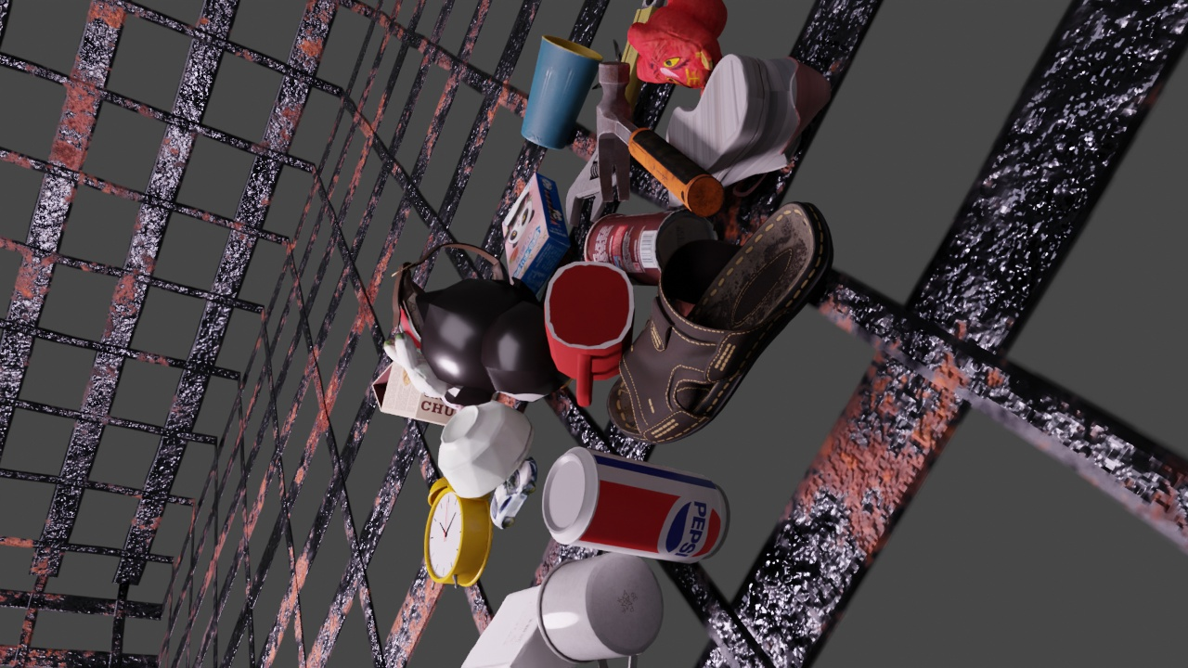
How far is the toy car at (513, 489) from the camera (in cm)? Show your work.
Edge pixels: (533, 459), (493, 524)
Actual span across the line of sight ≈ 8.4 cm
Apparent span = √((533 - 493)² + (524 - 459)²) = 76 px
Focal length ≈ 850 px
Depth = focal length · actual span / apparent span = 850 · 8.4 / 76 = 93.9 cm
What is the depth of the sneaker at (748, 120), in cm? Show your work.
Edge pixels: (793, 59), (704, 170)
Actual span across the line of sight ≈ 11.8 cm
Apparent span = √((793 - 704)² + (170 - 59)²) = 142 px
Depth = focal length · actual span / apparent span = 850 · 11.8 / 142 = 70.6 cm
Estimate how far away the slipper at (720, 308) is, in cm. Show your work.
Edge pixels: (807, 202), (624, 434)
Actual span across the line of sight ≈ 23.8 cm
Apparent span = √((807 - 624)² + (434 - 202)²) = 295 px
Depth = focal length · actual span / apparent span = 850 · 23.8 / 295 = 68.6 cm
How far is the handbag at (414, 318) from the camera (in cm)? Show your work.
Edge pixels: (397, 332), (493, 255)
Actual span across the line of sight ≈ 15.0 cm
Apparent span = √((493 - 397)² + (332 - 255)²) = 123 px
Depth = focal length · actual span / apparent span = 850 · 15.0 / 123 = 103.7 cm
